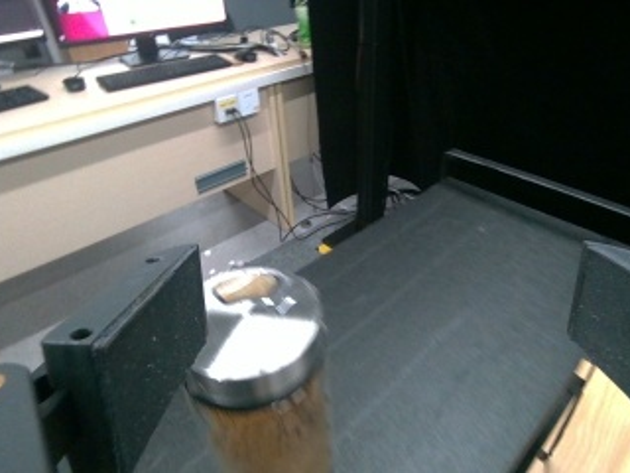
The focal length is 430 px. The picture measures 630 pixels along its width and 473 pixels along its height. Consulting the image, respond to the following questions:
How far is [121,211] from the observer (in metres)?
1.523

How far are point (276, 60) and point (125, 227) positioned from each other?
33.24 inches

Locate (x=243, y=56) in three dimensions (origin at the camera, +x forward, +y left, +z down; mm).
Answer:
(1641, 270, -685)

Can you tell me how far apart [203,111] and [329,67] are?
475 millimetres

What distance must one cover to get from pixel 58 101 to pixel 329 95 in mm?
889

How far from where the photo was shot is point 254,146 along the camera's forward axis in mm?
1729

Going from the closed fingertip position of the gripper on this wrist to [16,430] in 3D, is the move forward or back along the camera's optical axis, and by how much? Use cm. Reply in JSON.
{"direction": "back", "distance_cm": 6.1}

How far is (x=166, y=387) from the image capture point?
0.270ft

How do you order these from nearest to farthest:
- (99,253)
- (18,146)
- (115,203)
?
(18,146), (115,203), (99,253)

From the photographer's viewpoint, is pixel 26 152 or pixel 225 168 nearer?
pixel 26 152

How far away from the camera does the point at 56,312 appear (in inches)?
65.91

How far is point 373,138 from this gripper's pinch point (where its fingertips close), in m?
1.364

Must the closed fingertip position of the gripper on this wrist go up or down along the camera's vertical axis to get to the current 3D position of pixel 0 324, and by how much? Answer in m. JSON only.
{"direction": "down", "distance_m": 0.311}

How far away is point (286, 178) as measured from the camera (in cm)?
190.1

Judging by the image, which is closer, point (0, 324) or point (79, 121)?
point (79, 121)

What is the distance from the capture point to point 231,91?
1.527 meters

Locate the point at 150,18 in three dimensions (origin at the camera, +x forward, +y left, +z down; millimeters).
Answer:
(1549, 582, -774)

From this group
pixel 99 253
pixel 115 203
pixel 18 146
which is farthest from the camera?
pixel 99 253

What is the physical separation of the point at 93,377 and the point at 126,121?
147.9 cm

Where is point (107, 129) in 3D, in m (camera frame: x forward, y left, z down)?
(1.354, 0.638, -0.331)

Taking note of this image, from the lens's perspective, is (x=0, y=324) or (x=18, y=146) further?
(x=0, y=324)

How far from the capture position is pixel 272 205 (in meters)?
2.049

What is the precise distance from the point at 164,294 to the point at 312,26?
1.568 meters

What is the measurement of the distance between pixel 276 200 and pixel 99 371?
1957 millimetres

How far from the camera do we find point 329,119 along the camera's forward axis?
1.639 m

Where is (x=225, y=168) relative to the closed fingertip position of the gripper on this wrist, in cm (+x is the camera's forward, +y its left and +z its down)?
(158.4, 36.3, -27.3)

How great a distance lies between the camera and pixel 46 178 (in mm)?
1336
